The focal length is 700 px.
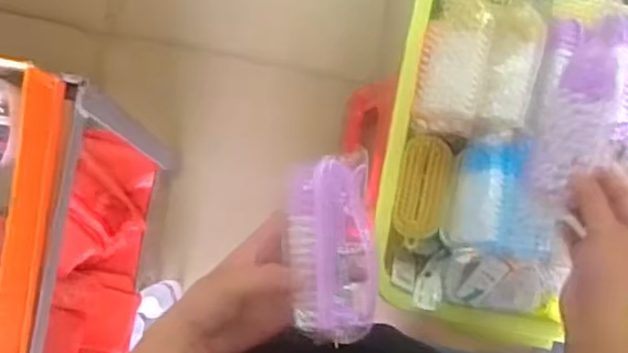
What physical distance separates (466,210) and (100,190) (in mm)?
783

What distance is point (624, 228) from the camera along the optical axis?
0.58 metres

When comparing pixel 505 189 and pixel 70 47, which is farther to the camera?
pixel 70 47

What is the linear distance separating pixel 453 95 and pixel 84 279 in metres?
0.82

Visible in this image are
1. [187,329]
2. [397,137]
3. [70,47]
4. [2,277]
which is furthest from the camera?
[70,47]

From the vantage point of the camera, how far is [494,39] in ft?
2.54

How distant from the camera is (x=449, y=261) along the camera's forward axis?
827 mm

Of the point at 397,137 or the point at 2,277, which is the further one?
the point at 397,137

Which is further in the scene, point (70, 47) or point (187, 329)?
point (70, 47)

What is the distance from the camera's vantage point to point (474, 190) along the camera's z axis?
75.6 cm

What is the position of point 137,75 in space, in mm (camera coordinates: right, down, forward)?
(-424, -237, 1734)

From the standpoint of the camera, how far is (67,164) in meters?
0.83

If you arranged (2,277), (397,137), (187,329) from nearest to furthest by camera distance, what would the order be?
1. (187,329)
2. (2,277)
3. (397,137)

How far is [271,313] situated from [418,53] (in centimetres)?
41.2

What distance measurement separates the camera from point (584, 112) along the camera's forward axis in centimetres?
61.9

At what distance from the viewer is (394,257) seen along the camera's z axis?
2.810 feet

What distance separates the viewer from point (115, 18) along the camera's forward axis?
1.73 m

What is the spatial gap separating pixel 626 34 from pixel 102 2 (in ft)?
4.26

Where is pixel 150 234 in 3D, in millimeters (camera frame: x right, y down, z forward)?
(-343, 124, 1479)

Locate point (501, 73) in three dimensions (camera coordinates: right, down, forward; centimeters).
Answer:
(20.3, -10.9, 76.5)

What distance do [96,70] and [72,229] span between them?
1.834 feet

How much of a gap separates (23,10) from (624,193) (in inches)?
58.12

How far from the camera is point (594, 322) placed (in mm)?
549
